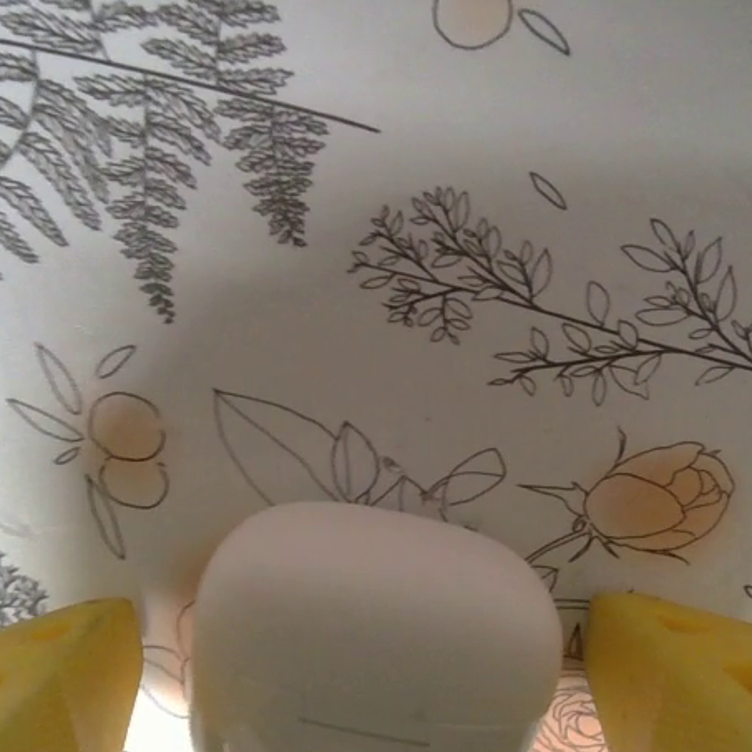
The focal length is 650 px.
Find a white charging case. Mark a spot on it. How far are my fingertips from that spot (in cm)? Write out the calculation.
Where the fingertips would meet: pixel (363, 624), depth ≈ 9.3 cm
White charging case: pixel (371, 643), depth ≈ 7.3 cm
Forward = object depth − fingertip depth = 7.3 − 9.3 = -2.0 cm
Right of the fingertips ≈ 0.1 cm
Down from the fingertips ≈ -0.6 cm
Distance = √(forward² + right² + down²) = √((-2.0)² + 0.1² + (-0.6)²) = 2.1 cm
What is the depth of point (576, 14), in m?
0.070
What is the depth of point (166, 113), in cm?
7.6
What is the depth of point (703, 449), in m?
0.084
